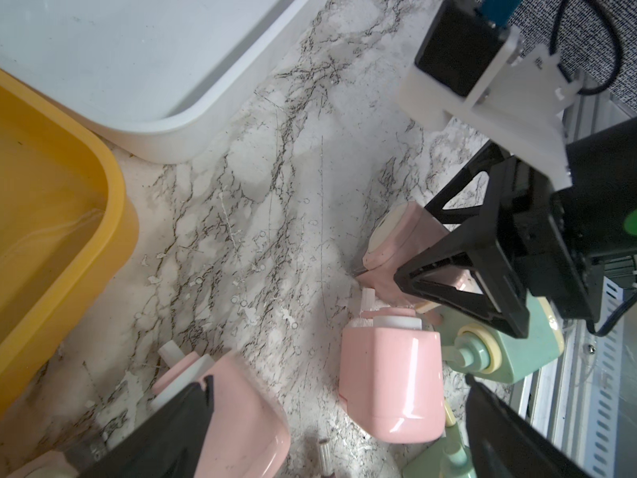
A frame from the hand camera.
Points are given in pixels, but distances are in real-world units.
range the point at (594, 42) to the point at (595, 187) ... 0.53 meters
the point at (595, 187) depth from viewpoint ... 0.11 meters
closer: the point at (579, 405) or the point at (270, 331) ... the point at (270, 331)
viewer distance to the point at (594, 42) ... 0.42 meters
